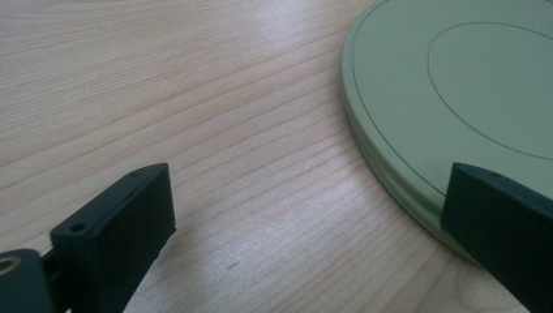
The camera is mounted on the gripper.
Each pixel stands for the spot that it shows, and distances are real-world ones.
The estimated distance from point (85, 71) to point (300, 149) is 12 centimetres.
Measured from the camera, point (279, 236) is 11 centimetres away.
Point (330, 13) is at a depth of 18 centimetres.
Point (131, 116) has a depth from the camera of 13 centimetres.
